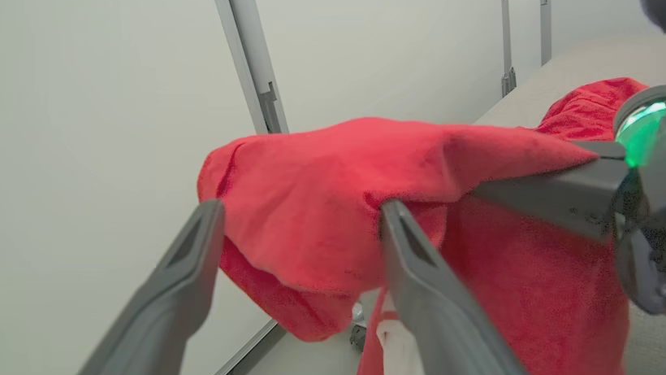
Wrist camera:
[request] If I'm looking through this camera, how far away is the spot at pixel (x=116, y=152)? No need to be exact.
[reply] 52 centimeters
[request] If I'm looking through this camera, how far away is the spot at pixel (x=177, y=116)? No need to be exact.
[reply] 58 centimeters
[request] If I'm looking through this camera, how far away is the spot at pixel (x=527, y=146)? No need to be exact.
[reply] 14 centimeters
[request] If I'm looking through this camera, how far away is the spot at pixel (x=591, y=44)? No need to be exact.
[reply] 100 centimeters
